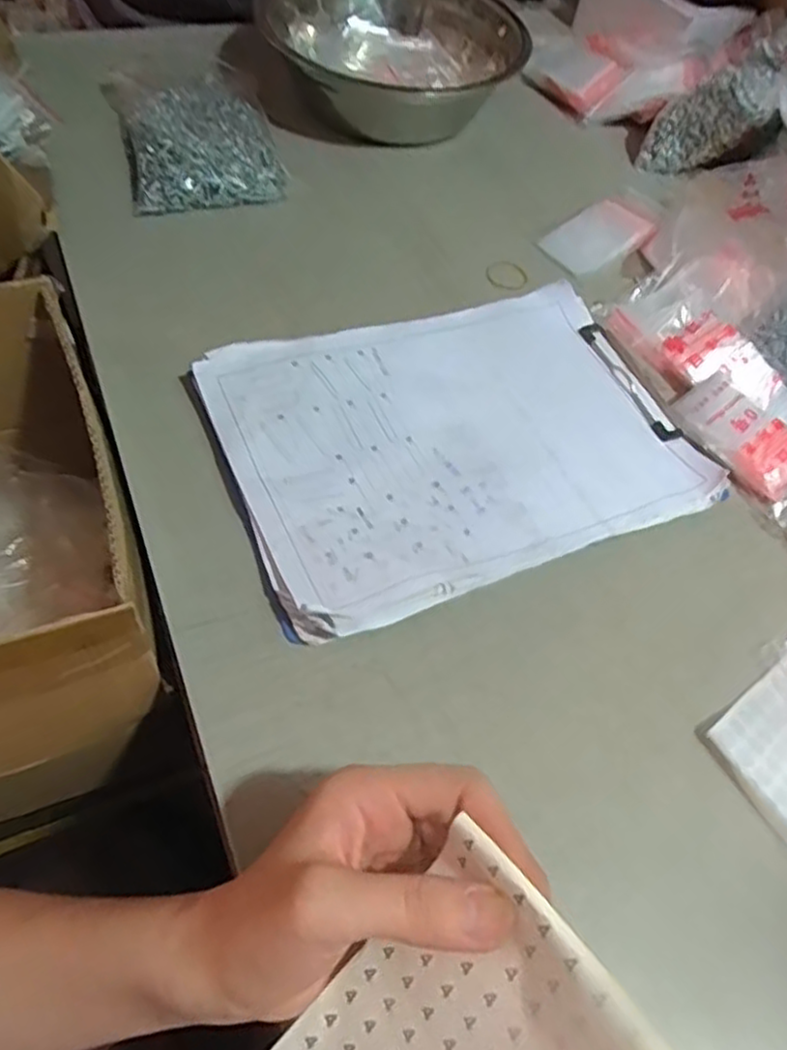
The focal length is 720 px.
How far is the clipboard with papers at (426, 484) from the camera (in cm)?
47.4
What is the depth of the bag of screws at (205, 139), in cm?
61.3
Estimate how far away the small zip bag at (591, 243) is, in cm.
61.7
